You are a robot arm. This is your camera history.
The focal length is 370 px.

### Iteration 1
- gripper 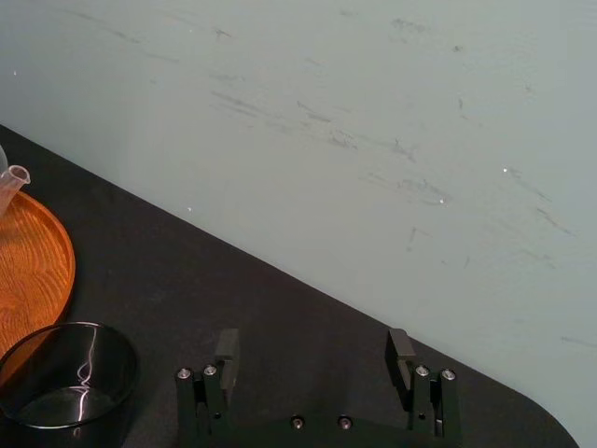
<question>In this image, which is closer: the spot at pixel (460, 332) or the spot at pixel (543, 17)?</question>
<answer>The spot at pixel (543, 17) is closer.</answer>
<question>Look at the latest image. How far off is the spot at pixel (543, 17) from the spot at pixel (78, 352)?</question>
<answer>42.9 centimetres</answer>
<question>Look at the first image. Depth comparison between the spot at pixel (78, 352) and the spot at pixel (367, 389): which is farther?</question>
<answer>Looks like the spot at pixel (367, 389).</answer>

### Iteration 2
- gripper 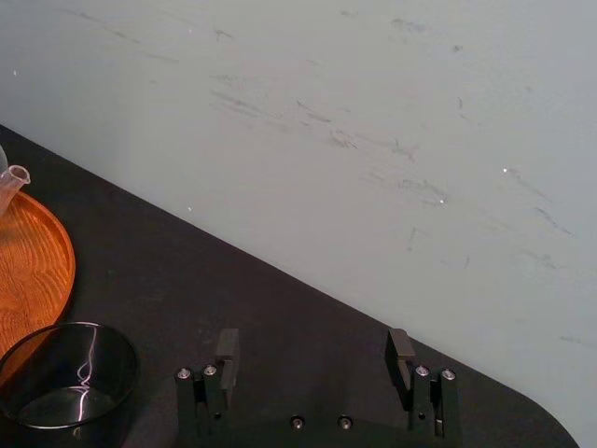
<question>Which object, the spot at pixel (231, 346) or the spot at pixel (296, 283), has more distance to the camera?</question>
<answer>Farther: the spot at pixel (296, 283)</answer>
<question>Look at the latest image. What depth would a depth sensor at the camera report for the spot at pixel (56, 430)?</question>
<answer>16.7 centimetres from the camera.</answer>

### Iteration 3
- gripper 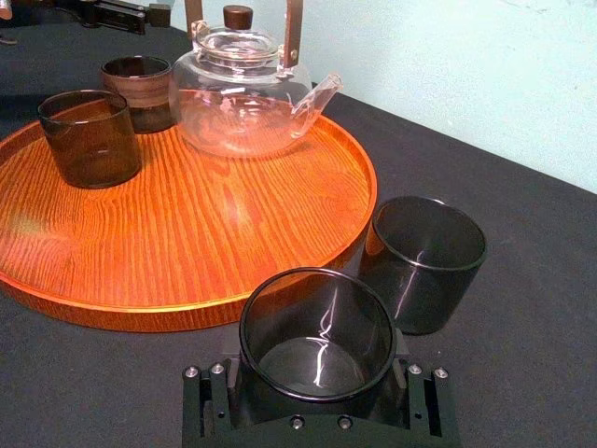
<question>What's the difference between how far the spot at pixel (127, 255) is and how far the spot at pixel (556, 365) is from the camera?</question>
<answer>The spot at pixel (127, 255) sits 3.7 centimetres further back.</answer>

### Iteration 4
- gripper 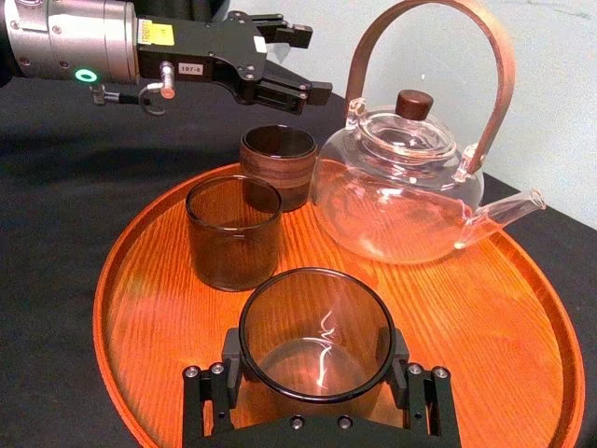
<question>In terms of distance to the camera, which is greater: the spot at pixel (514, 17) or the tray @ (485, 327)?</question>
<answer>The spot at pixel (514, 17) is more distant.</answer>
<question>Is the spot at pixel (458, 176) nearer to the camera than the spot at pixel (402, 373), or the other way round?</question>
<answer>It's the spot at pixel (402, 373).</answer>
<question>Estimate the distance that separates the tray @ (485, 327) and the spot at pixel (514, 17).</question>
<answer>~34.8 centimetres</answer>
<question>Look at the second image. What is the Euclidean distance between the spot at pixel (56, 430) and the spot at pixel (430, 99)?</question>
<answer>Roughly 37.1 centimetres in a straight line.</answer>
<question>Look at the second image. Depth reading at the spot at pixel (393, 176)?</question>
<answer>38.9 centimetres, roughly.</answer>

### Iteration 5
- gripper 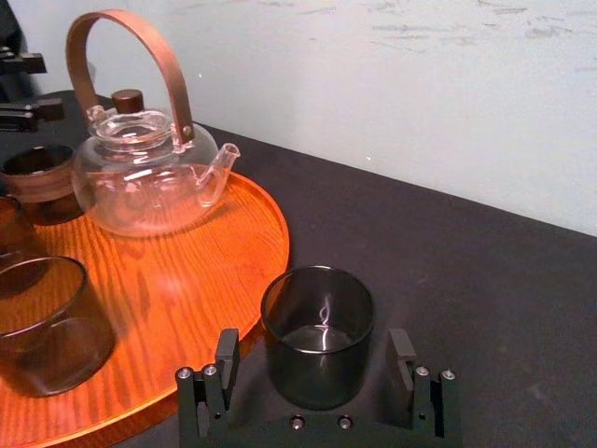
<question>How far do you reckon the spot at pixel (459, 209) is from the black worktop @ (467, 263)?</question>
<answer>The distance is about 8.9 centimetres.</answer>
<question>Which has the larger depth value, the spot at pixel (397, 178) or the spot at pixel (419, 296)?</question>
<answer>The spot at pixel (397, 178) lies farther out.</answer>
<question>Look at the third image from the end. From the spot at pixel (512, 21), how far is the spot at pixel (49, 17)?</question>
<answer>About 44.8 centimetres, straight-line.</answer>
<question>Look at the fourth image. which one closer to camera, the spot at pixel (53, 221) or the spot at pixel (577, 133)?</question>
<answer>The spot at pixel (53, 221), by the look of it.</answer>
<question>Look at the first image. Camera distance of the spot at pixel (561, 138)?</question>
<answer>Roughly 32.8 centimetres from the viewpoint.</answer>
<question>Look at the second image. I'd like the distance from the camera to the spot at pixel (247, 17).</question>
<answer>37.7 centimetres or so.</answer>
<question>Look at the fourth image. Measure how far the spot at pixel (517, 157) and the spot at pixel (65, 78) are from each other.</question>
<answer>roughly 46.9 centimetres</answer>
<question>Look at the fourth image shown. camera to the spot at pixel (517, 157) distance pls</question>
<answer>Maybe 44.1 centimetres.</answer>
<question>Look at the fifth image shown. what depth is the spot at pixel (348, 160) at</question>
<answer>It's about 49.0 centimetres away.</answer>
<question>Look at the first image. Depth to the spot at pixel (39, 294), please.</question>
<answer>Roughly 29.0 centimetres.</answer>
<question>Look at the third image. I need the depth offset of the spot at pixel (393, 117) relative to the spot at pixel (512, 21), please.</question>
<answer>It's 11.4 centimetres deeper.</answer>
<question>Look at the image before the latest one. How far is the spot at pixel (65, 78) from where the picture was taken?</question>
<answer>The depth is 26.7 centimetres.</answer>
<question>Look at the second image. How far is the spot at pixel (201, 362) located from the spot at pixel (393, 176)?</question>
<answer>Approximately 25.8 centimetres.</answer>
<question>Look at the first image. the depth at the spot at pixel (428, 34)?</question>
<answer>The depth is 33.4 centimetres.</answer>
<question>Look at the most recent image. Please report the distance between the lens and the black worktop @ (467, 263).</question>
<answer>32.5 centimetres from the camera.</answer>
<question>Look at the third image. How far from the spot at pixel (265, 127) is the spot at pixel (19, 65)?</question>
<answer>It comes to 43.6 centimetres.</answer>
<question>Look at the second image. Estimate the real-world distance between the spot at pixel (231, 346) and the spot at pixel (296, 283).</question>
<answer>Looks like 28.1 centimetres.</answer>
